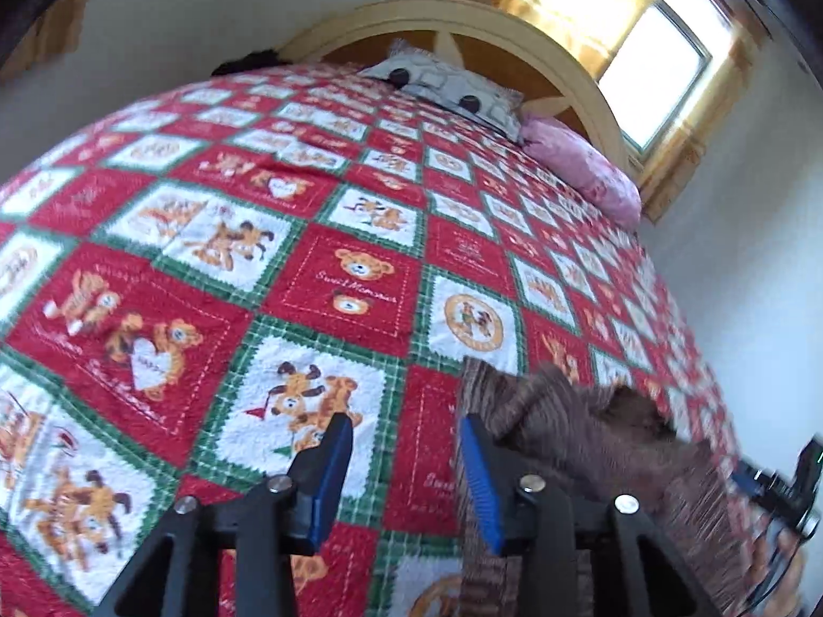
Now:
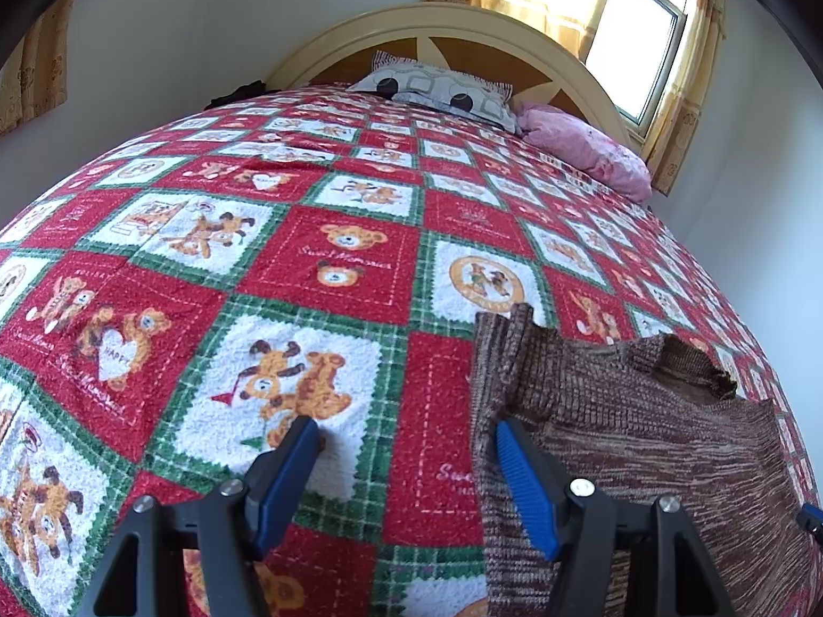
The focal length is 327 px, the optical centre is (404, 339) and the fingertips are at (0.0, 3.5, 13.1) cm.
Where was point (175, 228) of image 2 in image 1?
[196, 233]
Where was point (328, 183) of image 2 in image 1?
[341, 199]
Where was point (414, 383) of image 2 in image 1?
[410, 408]
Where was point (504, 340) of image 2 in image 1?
[485, 382]
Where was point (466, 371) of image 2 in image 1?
[449, 402]
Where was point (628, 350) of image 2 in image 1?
[582, 396]
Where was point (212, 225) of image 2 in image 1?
[232, 234]
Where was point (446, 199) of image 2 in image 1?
[446, 227]
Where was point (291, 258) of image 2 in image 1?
[309, 283]
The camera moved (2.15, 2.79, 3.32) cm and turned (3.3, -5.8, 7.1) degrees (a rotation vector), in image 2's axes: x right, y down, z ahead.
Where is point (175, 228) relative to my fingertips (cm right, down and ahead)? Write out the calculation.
Same point in image 1: (196, 233)
Lens distortion: too large to triangulate
Estimated depth ~ 17.2 cm
Right of the camera ~ -15.5 cm
Down from the camera ~ -7.5 cm
Offset = (right, down, depth) - fingertips = (-15.5, -7.5, 17.2) - (0.0, 3.5, 13.1) = (-15.5, -11.0, 4.1) cm
Between the fingers? no
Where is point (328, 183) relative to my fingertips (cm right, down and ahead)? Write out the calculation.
Same point in image 1: (341, 199)
Lens distortion: too large to triangulate
Estimated depth ~ 25.3 cm
Right of the camera ~ -6.5 cm
Down from the camera ~ -13.4 cm
Offset = (right, down, depth) - fingertips = (-6.5, -13.4, 25.3) - (0.0, 3.5, 13.1) = (-6.5, -16.9, 12.2) cm
Between the fingers? no
